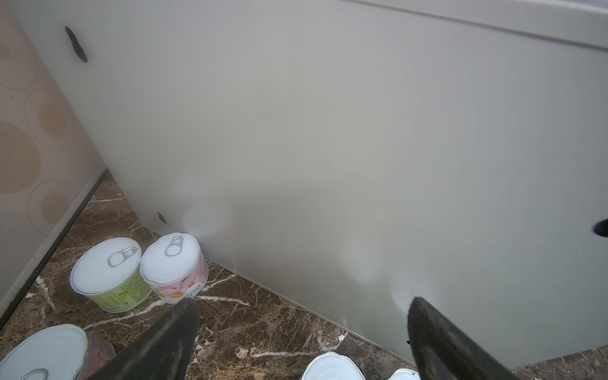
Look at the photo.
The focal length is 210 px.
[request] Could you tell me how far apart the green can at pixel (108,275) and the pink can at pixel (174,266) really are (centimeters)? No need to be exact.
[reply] 8 cm
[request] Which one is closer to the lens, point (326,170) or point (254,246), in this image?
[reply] point (326,170)
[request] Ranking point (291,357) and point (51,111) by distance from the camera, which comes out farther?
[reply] point (51,111)
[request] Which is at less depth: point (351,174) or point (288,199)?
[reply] point (351,174)
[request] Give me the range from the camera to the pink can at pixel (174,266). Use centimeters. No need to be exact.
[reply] 29 cm
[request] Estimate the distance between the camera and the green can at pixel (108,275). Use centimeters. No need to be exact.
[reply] 27 cm
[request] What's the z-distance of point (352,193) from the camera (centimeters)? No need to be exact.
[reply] 16 cm
